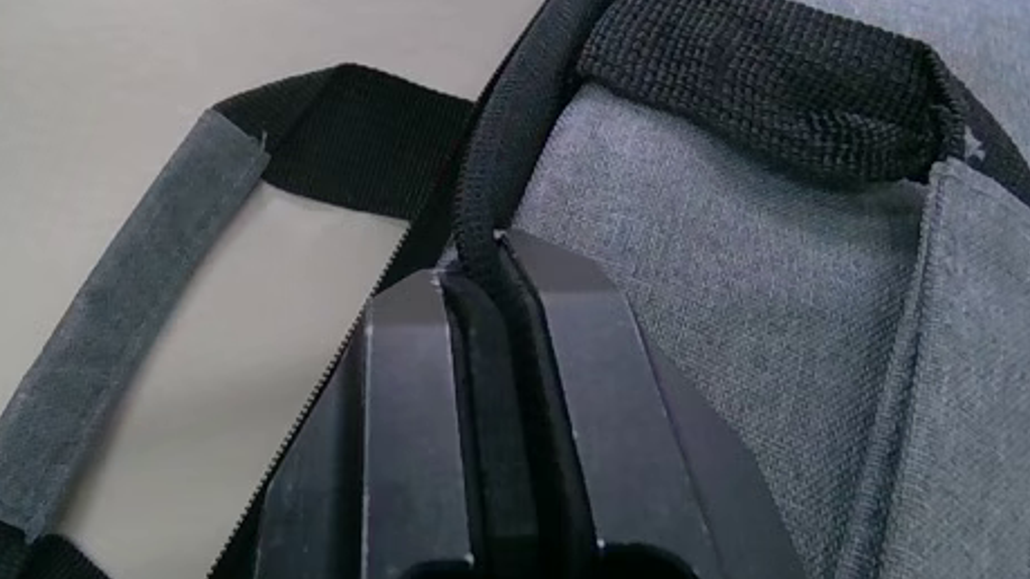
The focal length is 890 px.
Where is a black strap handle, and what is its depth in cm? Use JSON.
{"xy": [761, 70], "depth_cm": 12.9}
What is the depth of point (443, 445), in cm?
6.2
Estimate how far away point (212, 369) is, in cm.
17.8
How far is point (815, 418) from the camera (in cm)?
10.1
